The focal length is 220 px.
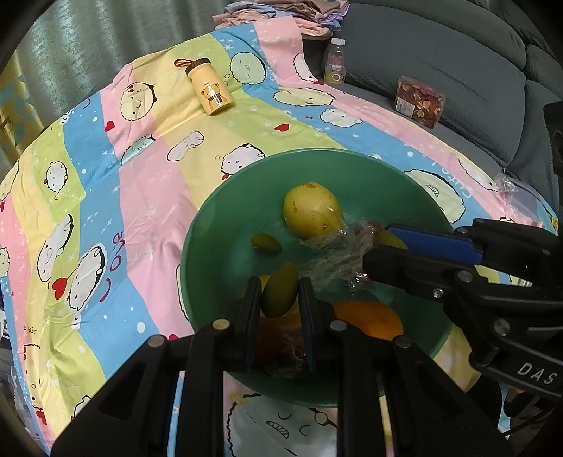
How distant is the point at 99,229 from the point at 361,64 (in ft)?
2.417

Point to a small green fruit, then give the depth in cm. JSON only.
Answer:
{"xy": [265, 244], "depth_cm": 20.8}

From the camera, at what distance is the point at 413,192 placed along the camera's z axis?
0.160 metres

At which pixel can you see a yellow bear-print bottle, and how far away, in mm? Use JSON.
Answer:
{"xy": [211, 91], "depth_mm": 374}

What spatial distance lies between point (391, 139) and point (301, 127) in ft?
0.545

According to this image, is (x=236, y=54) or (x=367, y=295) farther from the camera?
(x=236, y=54)

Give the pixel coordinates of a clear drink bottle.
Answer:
(335, 62)

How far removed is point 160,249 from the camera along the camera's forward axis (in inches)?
8.01

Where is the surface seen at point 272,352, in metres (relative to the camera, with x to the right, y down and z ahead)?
(-0.006, 0.075, 0.114)

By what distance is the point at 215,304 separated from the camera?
0.485ft

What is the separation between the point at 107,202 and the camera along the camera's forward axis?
29.1 cm

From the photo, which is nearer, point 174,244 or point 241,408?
point 241,408

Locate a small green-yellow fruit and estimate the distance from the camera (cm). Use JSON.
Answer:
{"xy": [279, 299], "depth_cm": 11.0}

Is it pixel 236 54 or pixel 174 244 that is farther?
pixel 236 54

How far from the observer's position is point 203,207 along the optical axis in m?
0.162

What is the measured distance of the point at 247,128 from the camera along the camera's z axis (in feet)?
1.180

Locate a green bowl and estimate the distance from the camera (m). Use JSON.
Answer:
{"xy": [215, 242], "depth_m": 0.172}

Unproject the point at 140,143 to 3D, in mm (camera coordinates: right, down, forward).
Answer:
(-330, -199, 392)

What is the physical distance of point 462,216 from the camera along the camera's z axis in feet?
0.743

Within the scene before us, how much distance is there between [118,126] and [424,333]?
596 mm

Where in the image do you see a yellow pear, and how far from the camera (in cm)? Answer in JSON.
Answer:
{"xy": [313, 208], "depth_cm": 18.6}

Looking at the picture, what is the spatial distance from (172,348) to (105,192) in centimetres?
41.2

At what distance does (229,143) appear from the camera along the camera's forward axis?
335 mm
